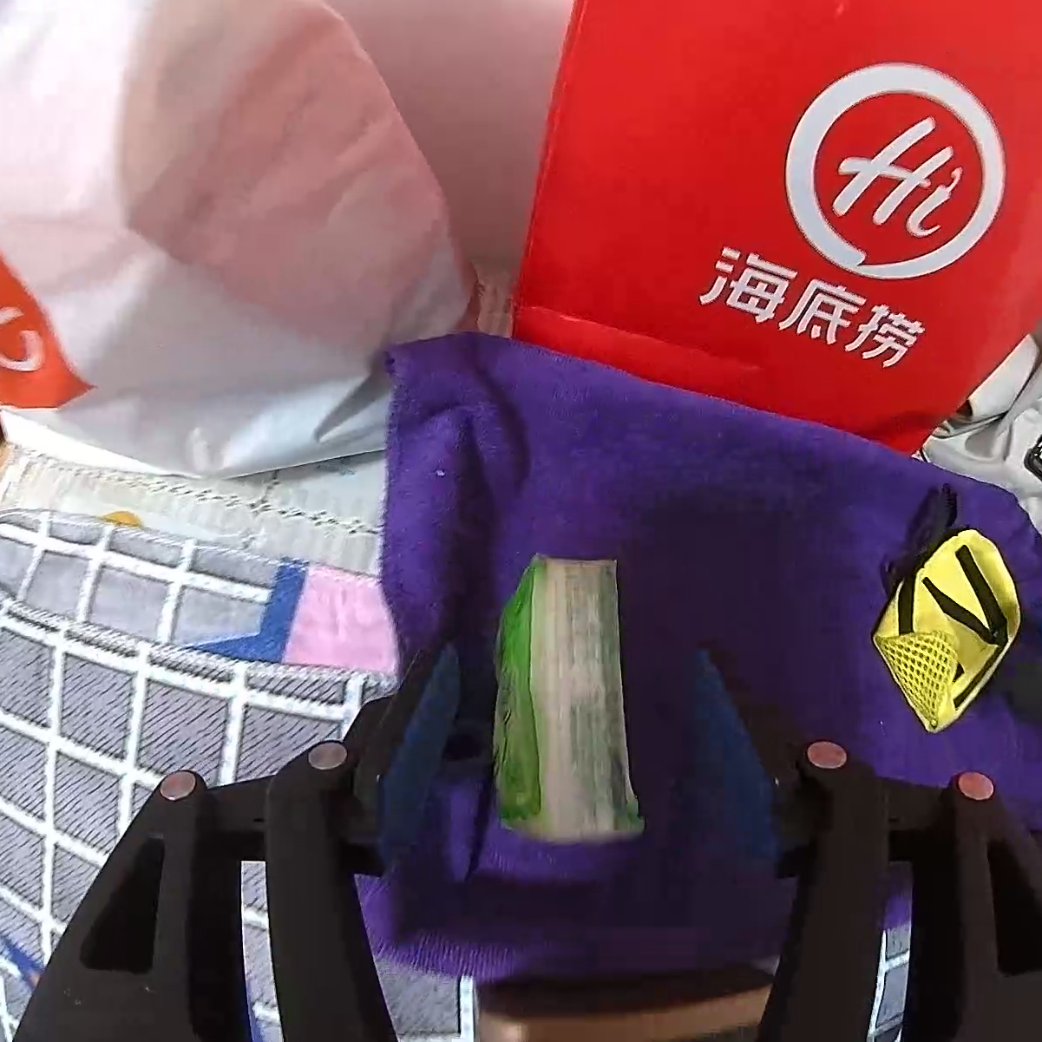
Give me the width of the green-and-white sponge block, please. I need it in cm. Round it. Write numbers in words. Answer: three centimetres
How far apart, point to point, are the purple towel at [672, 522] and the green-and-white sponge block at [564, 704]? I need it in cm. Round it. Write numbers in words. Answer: eleven centimetres
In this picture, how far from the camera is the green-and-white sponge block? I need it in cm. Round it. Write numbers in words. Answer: twelve centimetres
